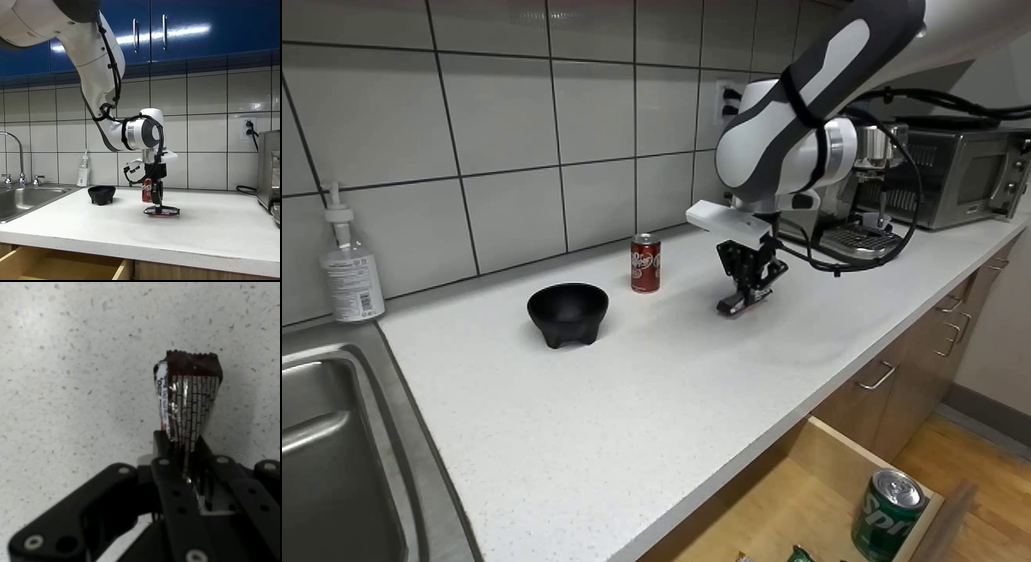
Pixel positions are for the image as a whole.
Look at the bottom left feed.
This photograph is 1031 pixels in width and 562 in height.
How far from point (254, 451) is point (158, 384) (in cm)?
10.1

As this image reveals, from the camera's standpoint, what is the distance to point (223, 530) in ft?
0.292

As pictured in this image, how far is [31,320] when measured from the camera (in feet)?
0.506

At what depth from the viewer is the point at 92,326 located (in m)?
0.159

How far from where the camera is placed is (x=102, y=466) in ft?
0.649

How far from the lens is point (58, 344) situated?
0.161 m

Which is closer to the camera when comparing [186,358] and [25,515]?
[186,358]

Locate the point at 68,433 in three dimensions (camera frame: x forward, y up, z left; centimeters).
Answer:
(18.5, -0.8, 4.7)

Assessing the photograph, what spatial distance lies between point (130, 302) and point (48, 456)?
112mm

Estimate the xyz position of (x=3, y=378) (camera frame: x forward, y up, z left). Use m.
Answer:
(0.166, 0.026, 0.082)

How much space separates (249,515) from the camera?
0.086 meters

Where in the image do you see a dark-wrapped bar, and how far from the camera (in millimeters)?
(194, 395), 139 millimeters

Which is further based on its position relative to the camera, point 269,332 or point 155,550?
point 269,332

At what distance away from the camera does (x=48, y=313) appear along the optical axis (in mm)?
154

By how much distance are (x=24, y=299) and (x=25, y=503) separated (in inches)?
5.46

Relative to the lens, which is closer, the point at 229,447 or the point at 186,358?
the point at 186,358

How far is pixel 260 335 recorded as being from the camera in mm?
170

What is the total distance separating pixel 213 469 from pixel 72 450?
0.338 feet
